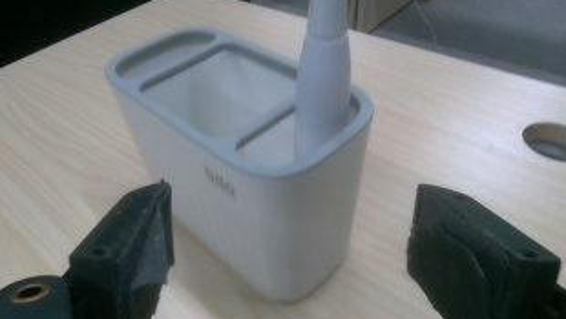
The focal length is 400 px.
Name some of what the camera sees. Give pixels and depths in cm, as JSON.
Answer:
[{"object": "toothbrush", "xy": [324, 64], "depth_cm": 16.1}, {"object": "white holder", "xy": [241, 172], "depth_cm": 15.9}]

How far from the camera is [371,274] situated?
0.809 feet

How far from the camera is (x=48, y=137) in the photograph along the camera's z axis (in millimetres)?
362

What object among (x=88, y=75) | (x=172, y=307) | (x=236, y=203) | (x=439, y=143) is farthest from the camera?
(x=88, y=75)

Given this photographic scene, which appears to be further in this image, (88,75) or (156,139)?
(88,75)

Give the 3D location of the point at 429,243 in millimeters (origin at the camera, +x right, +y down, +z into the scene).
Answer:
(32, 18, 88)

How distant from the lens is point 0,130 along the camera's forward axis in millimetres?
374

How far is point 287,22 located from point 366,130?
369 millimetres

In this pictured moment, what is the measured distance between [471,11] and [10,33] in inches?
74.89

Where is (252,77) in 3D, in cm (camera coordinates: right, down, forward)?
(-1.9, -4.9, 24.2)

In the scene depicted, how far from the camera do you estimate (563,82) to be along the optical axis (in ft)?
4.969

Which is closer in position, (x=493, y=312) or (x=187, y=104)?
(x=493, y=312)

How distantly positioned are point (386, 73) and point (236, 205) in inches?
11.21

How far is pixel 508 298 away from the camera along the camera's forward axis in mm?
68

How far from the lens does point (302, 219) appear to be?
18.0 centimetres

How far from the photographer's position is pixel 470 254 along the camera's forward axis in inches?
2.97

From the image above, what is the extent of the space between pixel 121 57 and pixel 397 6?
1927 millimetres

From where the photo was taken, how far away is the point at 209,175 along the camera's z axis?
0.605ft
